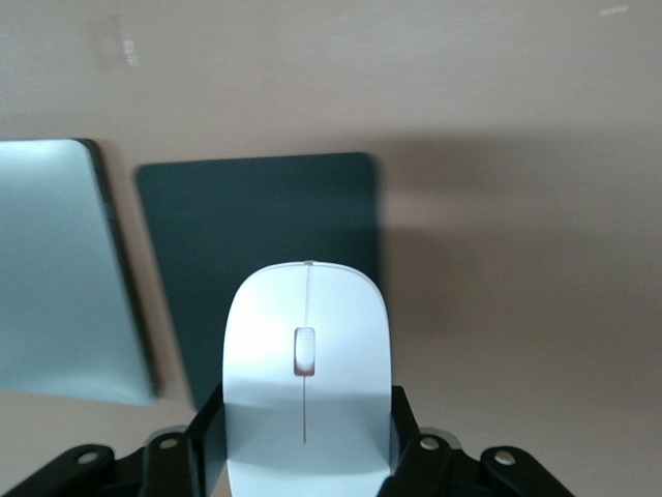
Operator: How much distance separates the camera from the mouse, in meters? No need to be exact. Digits only.
Robot: 0.13
Operator: does the camera sit more than 0.6 m from the surface at (154, 85)
Robot: no
